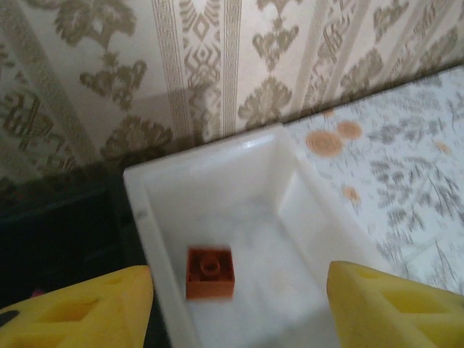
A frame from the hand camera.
the white bin seen at (217, 163) forward distance from tips along the gripper's pointing direction: 0.117 meters
the single orange-brown brick seen at (210, 272) ahead of fingertips along the approach axis: 0.072 meters
the single orange-brown brick seen at (210, 272) side-to-side offset from the jaws: left: 0.018 meters
